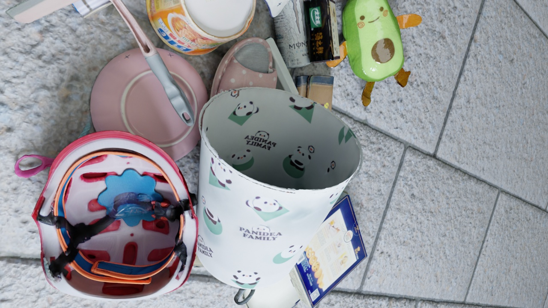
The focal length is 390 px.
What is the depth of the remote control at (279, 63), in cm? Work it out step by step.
Edge pixels: (269, 37), (292, 93)
Real size parallel to the image plane ≈ 11.2 cm
Size in the image = √((292 - 269)² + (93 - 37)²) = 61 px
Distance from the camera = focal length × real size / size in the image = 390 × 11.2 / 61 = 71.6 cm
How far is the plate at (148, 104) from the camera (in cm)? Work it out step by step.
Edge pixels: (89, 100), (207, 100)
Real size parallel to the image plane ≈ 18.7 cm
Size in the image = 207 - 89 = 118 px
Distance from the camera = focal length × real size / size in the image = 390 × 18.7 / 118 = 61.8 cm
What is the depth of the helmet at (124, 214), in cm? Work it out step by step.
Edge pixels: (115, 130), (115, 299)
Real size parallel to the image plane ≈ 24.5 cm
Size in the image = 299 - 130 = 169 px
Distance from the camera = focal length × real size / size in the image = 390 × 24.5 / 169 = 56.5 cm
